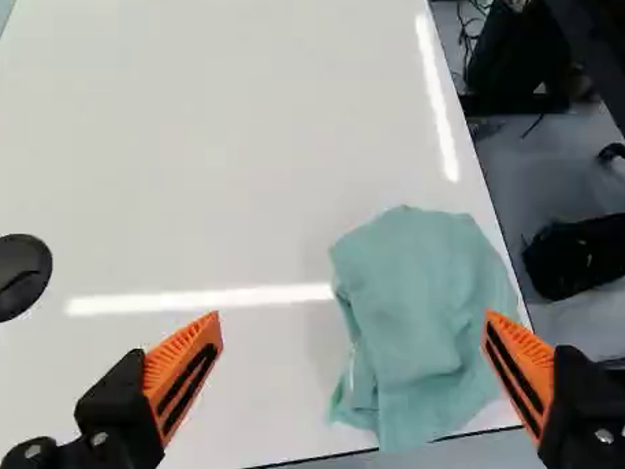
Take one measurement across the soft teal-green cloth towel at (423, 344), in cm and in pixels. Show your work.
True size ≈ 18.6 cm
Edges: (423, 211), (423, 442)
Size in the image = 442 − 211 = 231 px
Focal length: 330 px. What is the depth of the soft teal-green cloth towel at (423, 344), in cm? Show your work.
Depth = focal length × true size / size in the image = 330 × 18.6 / 231 = 26.6 cm
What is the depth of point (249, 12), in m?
0.460
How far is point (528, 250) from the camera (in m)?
1.159
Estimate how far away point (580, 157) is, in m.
1.365
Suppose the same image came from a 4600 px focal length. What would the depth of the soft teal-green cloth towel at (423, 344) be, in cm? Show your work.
Depth = focal length × true size / size in the image = 4600 × 18.6 / 231 = 370.4 cm
